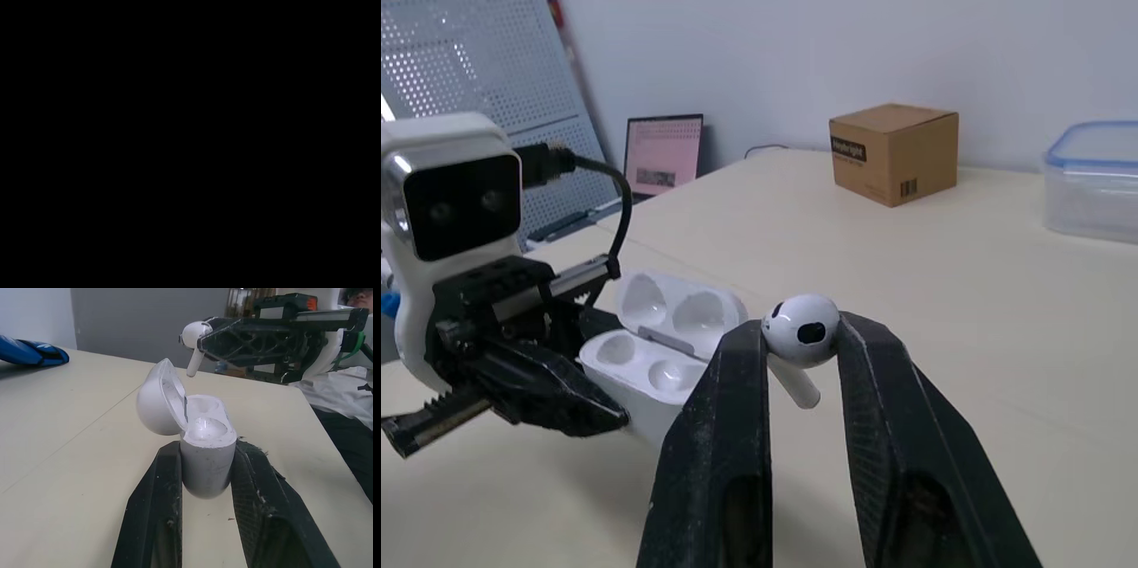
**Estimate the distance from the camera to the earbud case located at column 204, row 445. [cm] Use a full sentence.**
The z-distance from the camera to the earbud case located at column 204, row 445 is 7.7 centimeters.

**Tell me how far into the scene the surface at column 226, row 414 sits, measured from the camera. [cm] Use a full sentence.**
In this image, the depth of the surface at column 226, row 414 is roughly 9.5 centimeters.

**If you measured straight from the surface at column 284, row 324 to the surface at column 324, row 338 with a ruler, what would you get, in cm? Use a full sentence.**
The distance of the surface at column 284, row 324 from the surface at column 324, row 338 is about 3.4 centimeters.

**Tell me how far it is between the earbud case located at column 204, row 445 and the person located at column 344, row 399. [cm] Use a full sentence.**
The segment joining the earbud case located at column 204, row 445 and the person located at column 344, row 399 has a length of 120.1 centimeters.

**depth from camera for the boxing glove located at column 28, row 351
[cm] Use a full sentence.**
The boxing glove located at column 28, row 351 sits 52.4 centimeters from the camera.

